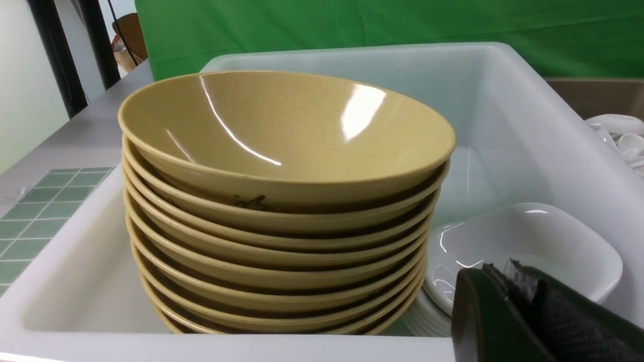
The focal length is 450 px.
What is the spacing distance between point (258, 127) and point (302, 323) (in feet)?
0.66

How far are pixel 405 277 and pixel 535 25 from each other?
1.530ft

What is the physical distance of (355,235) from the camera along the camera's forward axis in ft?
0.81

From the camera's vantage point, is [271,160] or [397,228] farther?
[271,160]

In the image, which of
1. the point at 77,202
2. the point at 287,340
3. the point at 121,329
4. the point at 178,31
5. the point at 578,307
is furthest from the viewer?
the point at 178,31

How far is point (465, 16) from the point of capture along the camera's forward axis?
0.60 m

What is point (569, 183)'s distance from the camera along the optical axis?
1.248ft

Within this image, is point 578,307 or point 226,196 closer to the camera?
point 578,307

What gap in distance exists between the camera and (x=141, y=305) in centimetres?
34.0

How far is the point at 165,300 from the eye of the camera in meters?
0.28

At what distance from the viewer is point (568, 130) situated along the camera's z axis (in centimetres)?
38.9

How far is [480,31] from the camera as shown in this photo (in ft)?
1.99

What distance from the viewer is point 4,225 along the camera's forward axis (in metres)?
0.45

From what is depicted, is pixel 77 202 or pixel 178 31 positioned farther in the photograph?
pixel 178 31

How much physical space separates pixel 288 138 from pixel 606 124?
1.392 feet

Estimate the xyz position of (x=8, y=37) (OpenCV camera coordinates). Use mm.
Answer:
(-435, -205, 626)

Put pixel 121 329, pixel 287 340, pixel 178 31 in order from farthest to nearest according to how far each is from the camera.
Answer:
pixel 178 31, pixel 121 329, pixel 287 340

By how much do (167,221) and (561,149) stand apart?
33.1 cm

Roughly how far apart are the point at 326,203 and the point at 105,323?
0.19 metres

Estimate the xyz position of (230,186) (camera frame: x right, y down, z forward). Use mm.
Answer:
(-45, 0, 219)

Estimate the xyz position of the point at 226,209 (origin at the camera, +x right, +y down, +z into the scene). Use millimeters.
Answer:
(-48, 11, 222)

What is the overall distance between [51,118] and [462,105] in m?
0.61

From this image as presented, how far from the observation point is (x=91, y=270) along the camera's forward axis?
11.83 inches
